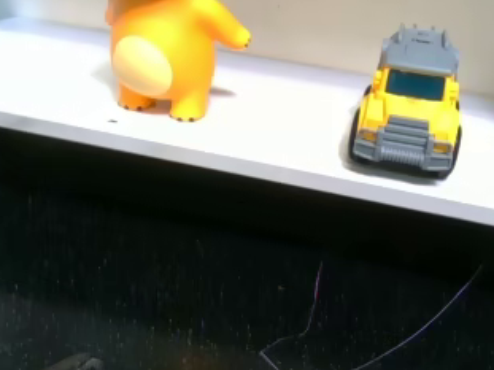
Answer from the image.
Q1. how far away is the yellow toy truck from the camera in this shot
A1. 28.2 cm

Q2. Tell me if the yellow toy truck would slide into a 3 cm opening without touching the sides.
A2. no

